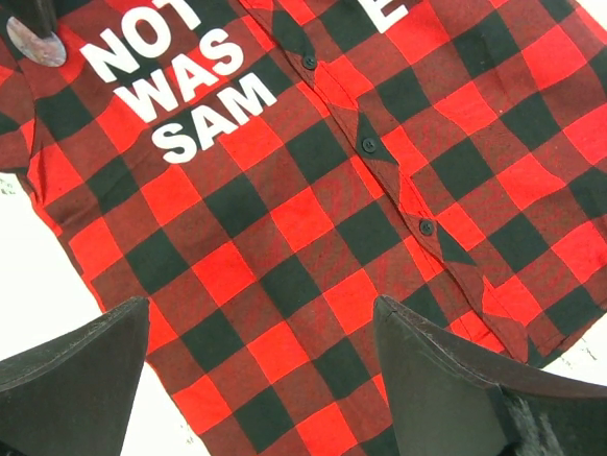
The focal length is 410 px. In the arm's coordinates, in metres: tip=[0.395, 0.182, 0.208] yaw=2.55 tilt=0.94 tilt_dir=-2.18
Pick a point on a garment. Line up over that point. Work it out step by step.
Garment: at (258, 166)
Spot straight below the gripper: (262, 293)
Error right in the picture ≈ -0.002 m
Error up in the picture ≈ 0.100 m
Picture right, in the arm's axes = (cos(yaw), sin(yaw)) = (cos(2.55), sin(2.55)) = (-0.830, 0.558)
Picture up, in the arm's axes = (-sin(yaw), cos(yaw)) = (-0.558, -0.830)
Move = error right × picture right + error up × picture up = -0.002 × (-0.830, 0.558) + 0.100 × (-0.558, -0.830) = (-0.054, -0.084) m
Target = tip + move = (0.395, 0.182) + (-0.054, -0.084) = (0.341, 0.098) m
Distance to move = √((-0.054)² + (-0.084)²) = 0.100 m
Lined up already (within 0.02 m)? 0.100 ≥ 0.02, so no
